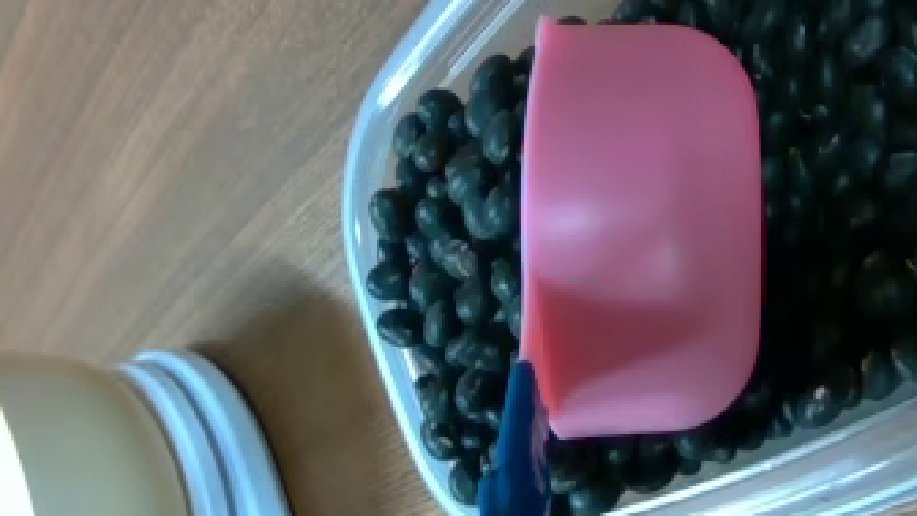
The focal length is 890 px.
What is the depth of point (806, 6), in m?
0.17
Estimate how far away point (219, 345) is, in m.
0.40
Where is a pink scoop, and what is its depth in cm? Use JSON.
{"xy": [642, 129], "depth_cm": 13.0}
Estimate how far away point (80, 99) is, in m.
0.48
